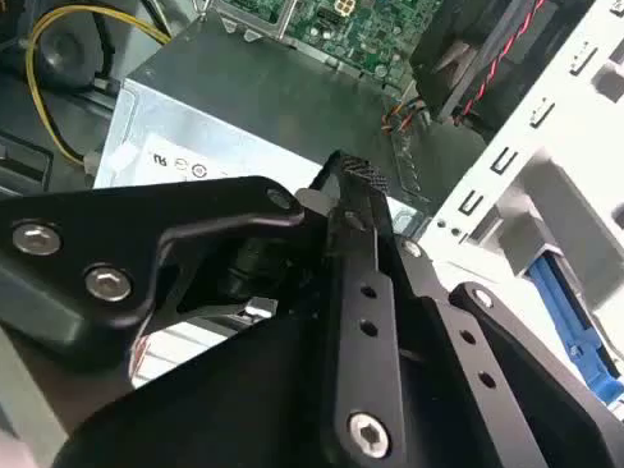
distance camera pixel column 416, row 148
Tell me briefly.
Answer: I'd say 27.6 cm.
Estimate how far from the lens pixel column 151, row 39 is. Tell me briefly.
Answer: 33.6 cm, roughly.
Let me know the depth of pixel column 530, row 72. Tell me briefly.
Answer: It's roughly 18.3 cm from the lens.
